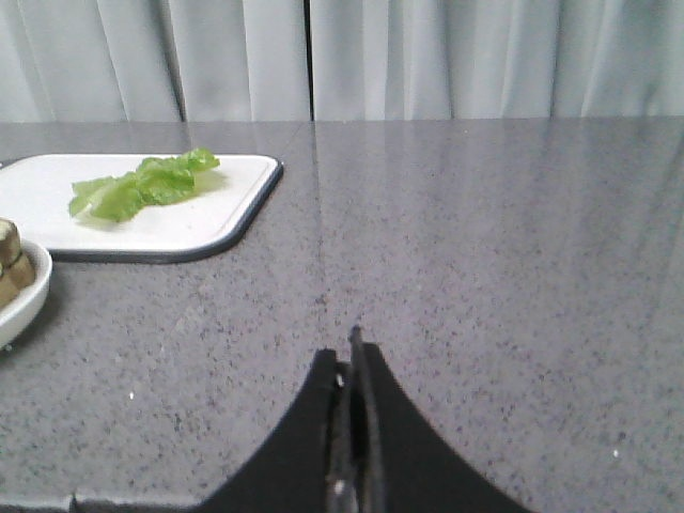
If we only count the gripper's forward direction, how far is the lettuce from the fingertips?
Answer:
0.372 meters
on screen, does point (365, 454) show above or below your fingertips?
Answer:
below
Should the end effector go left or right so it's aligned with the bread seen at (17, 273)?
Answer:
left
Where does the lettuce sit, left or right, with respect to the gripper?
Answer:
left
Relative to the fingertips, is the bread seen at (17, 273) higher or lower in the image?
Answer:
higher
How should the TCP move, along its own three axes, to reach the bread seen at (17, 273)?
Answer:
left 0.210 meters; down 0.065 meters; forward 0.212 meters
